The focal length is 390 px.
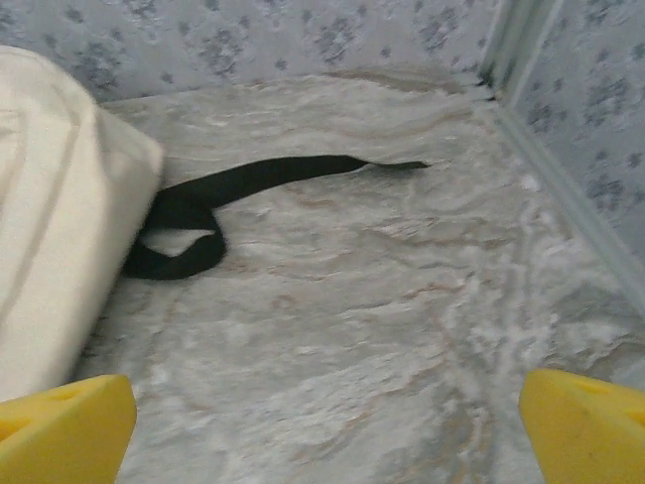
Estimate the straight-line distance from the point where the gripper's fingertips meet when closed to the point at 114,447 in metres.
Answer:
0.049

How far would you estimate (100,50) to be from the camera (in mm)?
361

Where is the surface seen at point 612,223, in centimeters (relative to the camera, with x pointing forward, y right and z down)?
(35.6, 26.3, -1.7)

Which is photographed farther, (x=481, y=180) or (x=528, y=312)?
(x=481, y=180)

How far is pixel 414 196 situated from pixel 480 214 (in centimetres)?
5.4

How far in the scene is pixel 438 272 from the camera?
28.1 cm

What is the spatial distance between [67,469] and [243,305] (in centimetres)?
19.3

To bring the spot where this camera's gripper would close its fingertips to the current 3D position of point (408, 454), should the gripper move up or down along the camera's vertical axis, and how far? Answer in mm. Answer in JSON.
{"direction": "down", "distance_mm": 80}

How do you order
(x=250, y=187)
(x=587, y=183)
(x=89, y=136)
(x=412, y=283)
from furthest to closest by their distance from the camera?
(x=587, y=183) > (x=250, y=187) > (x=412, y=283) > (x=89, y=136)

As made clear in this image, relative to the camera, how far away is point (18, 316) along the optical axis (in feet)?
0.721

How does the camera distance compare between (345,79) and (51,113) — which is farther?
(345,79)

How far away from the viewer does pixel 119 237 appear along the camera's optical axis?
23.8 cm

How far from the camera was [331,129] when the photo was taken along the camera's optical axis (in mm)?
373

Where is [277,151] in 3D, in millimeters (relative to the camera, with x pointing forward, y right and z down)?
(354, -42, -82)

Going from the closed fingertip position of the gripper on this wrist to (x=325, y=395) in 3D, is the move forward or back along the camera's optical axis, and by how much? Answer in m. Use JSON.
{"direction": "forward", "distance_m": 0.137}

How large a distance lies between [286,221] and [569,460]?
0.820 ft

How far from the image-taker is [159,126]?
0.372m

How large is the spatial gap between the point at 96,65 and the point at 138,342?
0.918 ft

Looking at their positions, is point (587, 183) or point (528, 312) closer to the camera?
point (528, 312)

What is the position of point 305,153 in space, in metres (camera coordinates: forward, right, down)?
(0.353, -0.016, -0.079)

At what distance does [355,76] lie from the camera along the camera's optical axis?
0.426 metres

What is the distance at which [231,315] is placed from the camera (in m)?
0.260

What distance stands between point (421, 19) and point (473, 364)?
34.9 cm

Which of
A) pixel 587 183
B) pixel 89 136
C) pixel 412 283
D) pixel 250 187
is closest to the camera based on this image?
pixel 89 136

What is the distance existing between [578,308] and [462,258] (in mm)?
83

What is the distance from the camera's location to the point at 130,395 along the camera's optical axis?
0.307 feet

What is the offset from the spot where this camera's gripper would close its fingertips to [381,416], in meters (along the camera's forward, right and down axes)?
(0.130, 0.032, 0.064)
